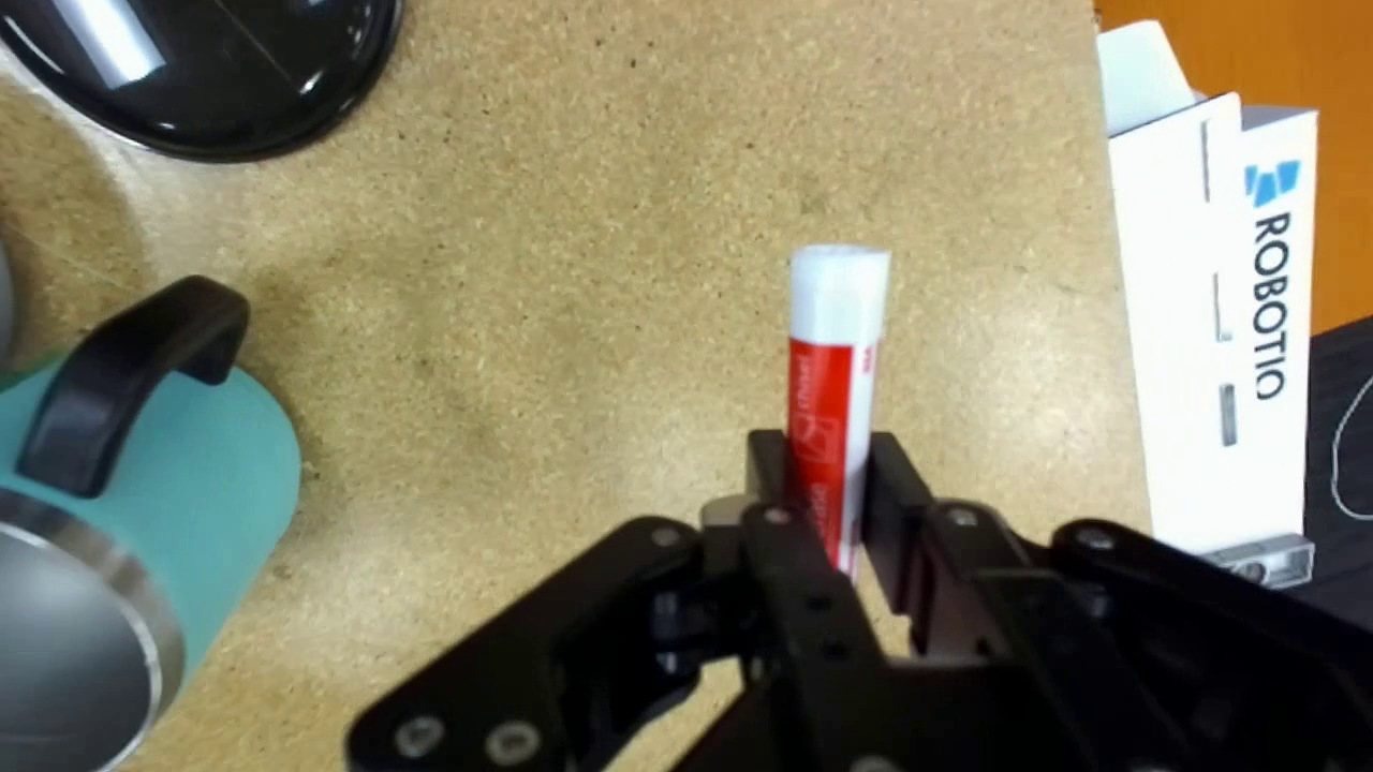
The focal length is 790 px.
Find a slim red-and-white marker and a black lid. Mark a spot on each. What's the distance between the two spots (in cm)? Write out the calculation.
Slim red-and-white marker: pixel (841, 271), depth ≈ 14.1 cm
Black lid: pixel (221, 78), depth ≈ 23.3 cm
Difference across the image ≈ 18.0 cm
Depth difference = 23.3 - 14.1 = 9.2 cm
Total distance = sqrt(difference across the image^2 + depth difference^2) = sqrt(18.0^2 + 9.2^2) = 20.2 cm
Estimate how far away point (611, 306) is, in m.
0.28
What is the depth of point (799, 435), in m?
0.15
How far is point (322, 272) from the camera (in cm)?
26.8
